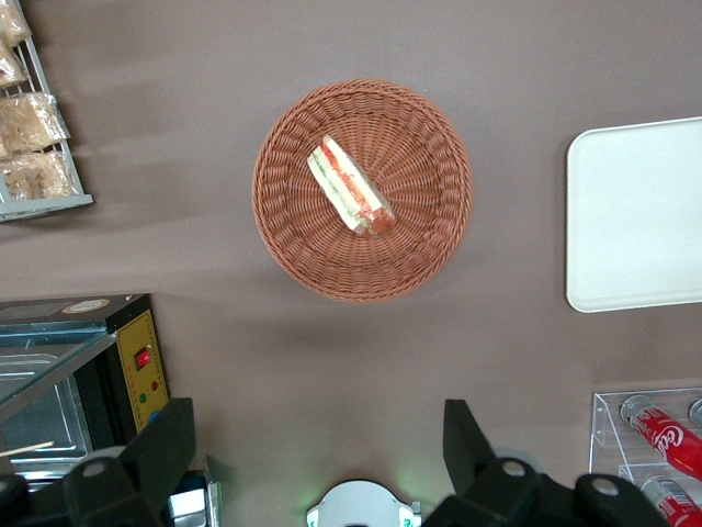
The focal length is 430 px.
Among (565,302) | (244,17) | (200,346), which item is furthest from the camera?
(200,346)

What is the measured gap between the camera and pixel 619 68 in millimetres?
568

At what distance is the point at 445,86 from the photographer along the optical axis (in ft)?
1.91

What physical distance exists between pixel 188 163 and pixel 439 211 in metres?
0.37

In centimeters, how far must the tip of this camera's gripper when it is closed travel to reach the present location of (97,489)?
8.1

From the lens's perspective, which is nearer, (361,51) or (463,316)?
(361,51)

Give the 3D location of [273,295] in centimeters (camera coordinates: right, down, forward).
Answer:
(-12.6, 4.2, 66.6)

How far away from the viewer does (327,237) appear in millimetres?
627

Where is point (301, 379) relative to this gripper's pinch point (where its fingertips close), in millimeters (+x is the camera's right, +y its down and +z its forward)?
(-75, 128, 536)

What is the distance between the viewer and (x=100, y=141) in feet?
2.03

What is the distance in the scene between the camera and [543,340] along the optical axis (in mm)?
666

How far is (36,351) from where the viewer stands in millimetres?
544

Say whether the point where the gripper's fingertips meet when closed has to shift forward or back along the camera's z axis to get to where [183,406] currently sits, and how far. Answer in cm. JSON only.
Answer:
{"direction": "back", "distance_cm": 2.3}

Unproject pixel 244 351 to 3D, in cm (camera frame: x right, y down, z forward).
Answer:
(-17.9, 13.4, 69.2)

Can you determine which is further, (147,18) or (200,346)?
(200,346)

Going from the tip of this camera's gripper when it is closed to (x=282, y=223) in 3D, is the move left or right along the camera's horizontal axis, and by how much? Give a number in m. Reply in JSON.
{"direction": "left", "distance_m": 0.090}

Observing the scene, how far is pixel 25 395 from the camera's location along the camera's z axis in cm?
41.6

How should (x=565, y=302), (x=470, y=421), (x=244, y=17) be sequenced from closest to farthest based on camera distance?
(x=470, y=421)
(x=244, y=17)
(x=565, y=302)

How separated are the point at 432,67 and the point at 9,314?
0.70m

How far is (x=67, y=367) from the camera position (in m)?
0.48

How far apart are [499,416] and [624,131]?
0.47 metres

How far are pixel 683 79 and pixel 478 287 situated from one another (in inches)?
15.18

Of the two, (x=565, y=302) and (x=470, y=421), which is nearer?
(x=470, y=421)

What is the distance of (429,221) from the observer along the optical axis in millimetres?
610

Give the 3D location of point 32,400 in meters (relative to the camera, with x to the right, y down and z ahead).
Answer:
(-0.321, 0.131, 0.422)

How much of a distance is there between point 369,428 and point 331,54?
0.58 metres

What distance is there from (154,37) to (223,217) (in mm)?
260
